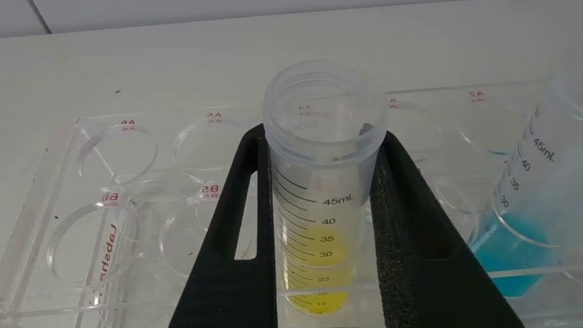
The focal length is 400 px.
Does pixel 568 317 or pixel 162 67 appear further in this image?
pixel 162 67

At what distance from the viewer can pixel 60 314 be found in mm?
191

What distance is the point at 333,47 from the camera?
0.985 feet

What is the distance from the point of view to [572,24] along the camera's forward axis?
30.9 cm

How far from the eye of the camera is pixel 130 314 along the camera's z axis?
18.8 cm

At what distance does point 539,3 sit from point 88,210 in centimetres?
37.6

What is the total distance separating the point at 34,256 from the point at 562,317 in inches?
10.32

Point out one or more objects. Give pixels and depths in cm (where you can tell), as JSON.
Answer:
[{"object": "blue-liquid tube", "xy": [517, 253], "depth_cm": 14.2}, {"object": "clear tube rack", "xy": [82, 228]}]

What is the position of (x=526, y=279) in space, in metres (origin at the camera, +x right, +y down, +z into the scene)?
(0.090, 0.044, 0.154)

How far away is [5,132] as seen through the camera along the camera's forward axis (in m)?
0.261

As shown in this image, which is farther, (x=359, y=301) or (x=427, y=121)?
(x=427, y=121)

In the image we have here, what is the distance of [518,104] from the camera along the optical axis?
0.261m

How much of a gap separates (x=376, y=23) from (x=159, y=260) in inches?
9.46

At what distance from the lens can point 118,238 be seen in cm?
21.3

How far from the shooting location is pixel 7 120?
0.878 feet

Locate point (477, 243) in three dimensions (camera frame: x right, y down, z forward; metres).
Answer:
(0.073, 0.031, 0.158)

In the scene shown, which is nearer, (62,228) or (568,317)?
(568,317)

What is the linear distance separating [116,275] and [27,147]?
0.394ft
